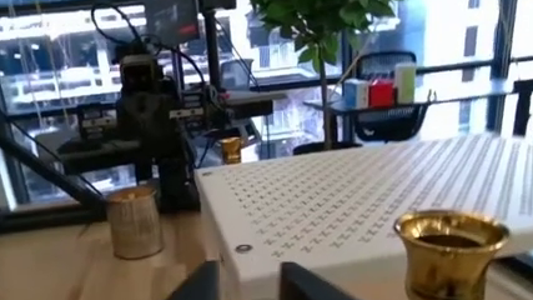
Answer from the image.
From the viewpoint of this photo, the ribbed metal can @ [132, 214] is fifty-seven centimetres away.
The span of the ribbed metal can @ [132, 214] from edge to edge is seven centimetres.
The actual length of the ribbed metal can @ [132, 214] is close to eleven centimetres.
